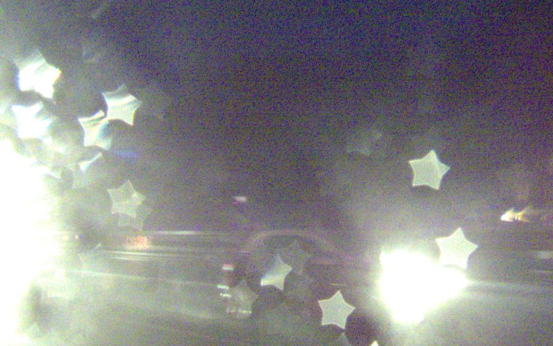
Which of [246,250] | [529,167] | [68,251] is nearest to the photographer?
[246,250]

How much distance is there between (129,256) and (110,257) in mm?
1450

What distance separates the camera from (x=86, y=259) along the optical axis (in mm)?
18868

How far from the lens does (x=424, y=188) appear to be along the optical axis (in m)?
65.7

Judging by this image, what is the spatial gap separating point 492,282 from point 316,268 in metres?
3.72

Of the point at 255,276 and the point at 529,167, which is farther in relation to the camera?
the point at 529,167

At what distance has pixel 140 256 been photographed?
16.5 meters

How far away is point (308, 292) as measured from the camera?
740 centimetres

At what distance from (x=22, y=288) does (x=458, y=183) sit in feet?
109

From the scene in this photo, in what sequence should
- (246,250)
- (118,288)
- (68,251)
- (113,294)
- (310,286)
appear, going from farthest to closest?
(68,251)
(118,288)
(113,294)
(246,250)
(310,286)

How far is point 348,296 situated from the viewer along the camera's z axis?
307 inches

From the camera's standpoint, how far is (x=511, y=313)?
8426 millimetres

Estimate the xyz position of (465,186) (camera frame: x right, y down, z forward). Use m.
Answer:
(14.16, 1.04, 39.04)

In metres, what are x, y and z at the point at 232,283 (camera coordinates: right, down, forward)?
(-0.69, 1.67, 7.95)

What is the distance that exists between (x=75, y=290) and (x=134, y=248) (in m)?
4.79

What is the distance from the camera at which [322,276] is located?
762 cm

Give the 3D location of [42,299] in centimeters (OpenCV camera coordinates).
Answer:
(-499, 262, 1085)

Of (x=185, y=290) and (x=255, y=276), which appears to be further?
(x=185, y=290)

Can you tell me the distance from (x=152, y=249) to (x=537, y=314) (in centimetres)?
1153

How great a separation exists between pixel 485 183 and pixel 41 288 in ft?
87.8

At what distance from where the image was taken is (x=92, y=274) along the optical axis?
1717 centimetres

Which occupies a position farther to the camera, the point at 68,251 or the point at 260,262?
the point at 68,251

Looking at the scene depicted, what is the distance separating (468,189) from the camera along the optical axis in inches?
1506
